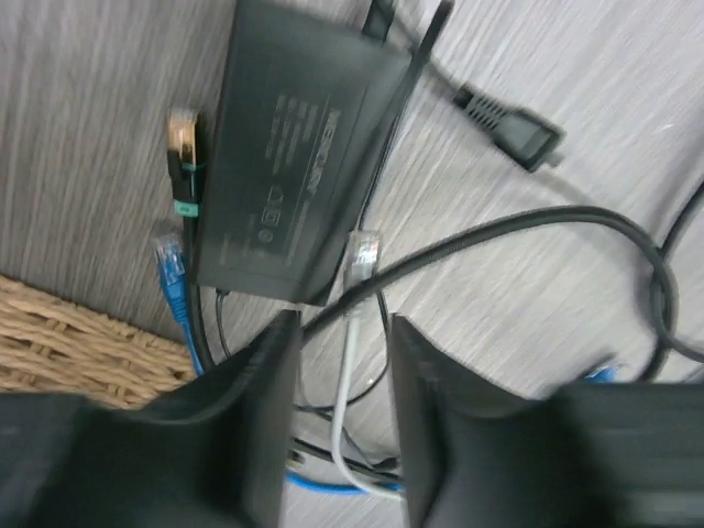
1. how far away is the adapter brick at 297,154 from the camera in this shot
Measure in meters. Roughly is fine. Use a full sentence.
In camera coordinates, the adapter brick at 297,154 has a depth of 0.15 meters.
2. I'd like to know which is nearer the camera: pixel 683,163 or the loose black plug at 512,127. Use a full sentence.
Of the two, pixel 683,163 and the loose black plug at 512,127, the one nearest the camera is the loose black plug at 512,127.
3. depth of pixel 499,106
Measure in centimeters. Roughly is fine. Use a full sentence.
The distance from the camera to pixel 499,106 is 18 centimeters.
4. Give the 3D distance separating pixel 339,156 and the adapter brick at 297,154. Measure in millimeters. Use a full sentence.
The segment joining pixel 339,156 and the adapter brick at 297,154 has a length of 15 millimeters.
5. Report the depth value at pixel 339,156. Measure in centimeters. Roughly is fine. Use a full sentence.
The camera is separated from pixel 339,156 by 16 centimeters.
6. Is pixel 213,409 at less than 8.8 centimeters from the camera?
Yes
